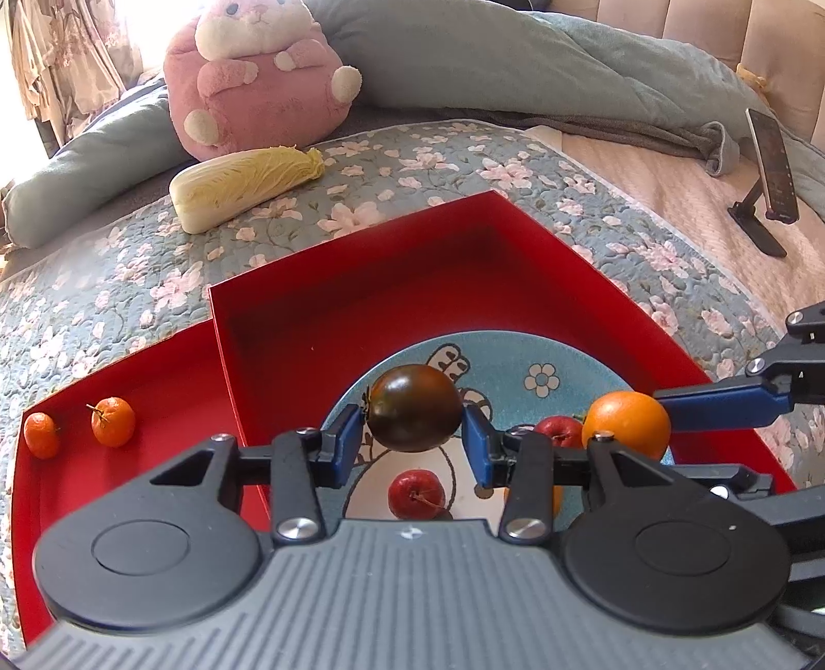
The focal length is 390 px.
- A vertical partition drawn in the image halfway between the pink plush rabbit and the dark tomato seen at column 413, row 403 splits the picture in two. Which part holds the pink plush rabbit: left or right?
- Left.
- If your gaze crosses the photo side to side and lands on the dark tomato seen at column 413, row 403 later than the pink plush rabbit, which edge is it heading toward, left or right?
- Right.
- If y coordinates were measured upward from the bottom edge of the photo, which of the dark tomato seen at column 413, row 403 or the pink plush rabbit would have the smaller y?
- The dark tomato.
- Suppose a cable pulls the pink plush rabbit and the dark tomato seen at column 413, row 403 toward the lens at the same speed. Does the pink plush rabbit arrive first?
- No.
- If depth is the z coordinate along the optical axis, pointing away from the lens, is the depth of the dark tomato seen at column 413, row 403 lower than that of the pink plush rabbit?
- Yes.
